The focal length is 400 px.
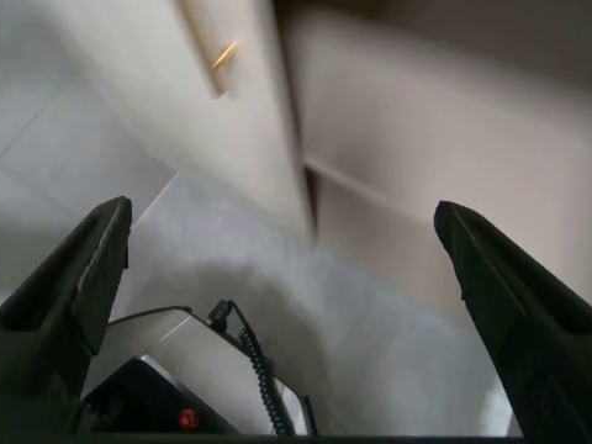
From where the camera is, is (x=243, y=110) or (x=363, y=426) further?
(x=363, y=426)

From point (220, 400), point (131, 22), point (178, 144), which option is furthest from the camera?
point (220, 400)

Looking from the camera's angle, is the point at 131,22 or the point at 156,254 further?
the point at 156,254

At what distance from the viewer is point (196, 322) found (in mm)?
785

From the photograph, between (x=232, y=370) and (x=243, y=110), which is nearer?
(x=243, y=110)

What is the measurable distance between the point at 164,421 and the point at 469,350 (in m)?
0.57

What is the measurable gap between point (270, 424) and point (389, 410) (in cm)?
21.7

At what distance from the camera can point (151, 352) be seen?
760 millimetres

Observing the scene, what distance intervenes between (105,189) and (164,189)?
5.84 inches

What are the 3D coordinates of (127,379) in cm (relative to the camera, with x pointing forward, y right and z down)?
(74.1, -32.0, 29.9)

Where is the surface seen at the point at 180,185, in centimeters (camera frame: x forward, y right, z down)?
(96.9, -28.3, -8.9)

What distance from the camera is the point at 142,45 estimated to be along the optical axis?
0.35m

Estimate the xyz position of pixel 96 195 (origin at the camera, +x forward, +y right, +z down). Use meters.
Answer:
(0.855, -0.441, -0.059)

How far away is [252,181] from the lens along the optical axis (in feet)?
1.57

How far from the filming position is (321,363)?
797 millimetres

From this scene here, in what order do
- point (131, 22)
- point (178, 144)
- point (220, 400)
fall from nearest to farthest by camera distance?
point (131, 22) < point (178, 144) < point (220, 400)

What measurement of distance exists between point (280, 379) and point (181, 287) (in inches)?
11.79

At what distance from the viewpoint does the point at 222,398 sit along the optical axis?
0.73 meters

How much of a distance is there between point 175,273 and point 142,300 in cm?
9.8

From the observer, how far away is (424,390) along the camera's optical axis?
758mm

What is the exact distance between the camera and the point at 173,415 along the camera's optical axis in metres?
0.72

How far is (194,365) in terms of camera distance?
75.3 centimetres

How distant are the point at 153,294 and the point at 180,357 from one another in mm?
196
